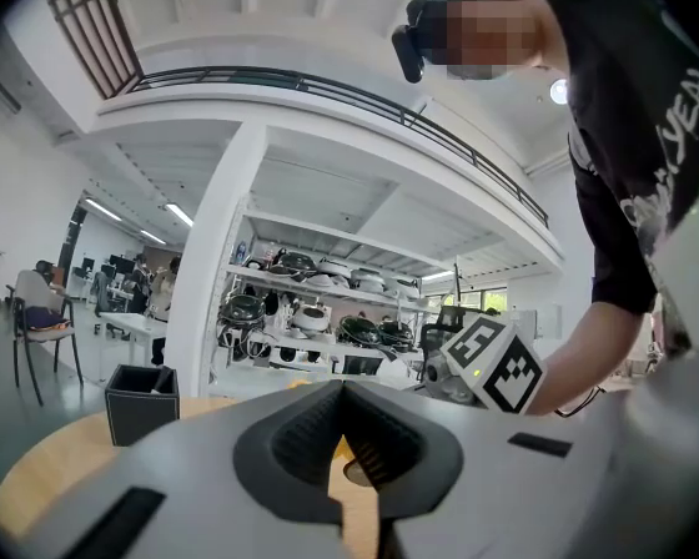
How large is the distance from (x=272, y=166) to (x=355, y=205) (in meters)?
1.240

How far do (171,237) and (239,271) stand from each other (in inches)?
237.85

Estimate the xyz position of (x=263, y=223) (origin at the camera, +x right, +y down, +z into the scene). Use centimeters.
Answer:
(-66.7, -44.2, 137.1)

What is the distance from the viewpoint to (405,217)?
9.174ft

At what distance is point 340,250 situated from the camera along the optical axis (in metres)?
1.793

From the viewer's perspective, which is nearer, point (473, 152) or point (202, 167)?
point (202, 167)

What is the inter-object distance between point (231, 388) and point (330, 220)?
2.797m

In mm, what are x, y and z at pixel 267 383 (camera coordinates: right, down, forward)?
(-666, 856, 1341)

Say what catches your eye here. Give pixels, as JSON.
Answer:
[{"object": "box", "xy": [141, 402]}]

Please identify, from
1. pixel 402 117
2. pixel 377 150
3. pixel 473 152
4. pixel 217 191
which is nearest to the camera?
pixel 217 191

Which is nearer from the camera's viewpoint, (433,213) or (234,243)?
(234,243)

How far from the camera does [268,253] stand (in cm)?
129.3

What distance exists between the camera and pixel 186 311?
912mm

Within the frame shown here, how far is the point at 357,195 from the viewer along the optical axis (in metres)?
2.439

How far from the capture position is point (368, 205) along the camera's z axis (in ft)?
8.622

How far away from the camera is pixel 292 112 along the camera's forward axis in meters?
1.310

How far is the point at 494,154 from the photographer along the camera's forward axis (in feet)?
9.915

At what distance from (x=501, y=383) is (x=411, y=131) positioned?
2.169 metres
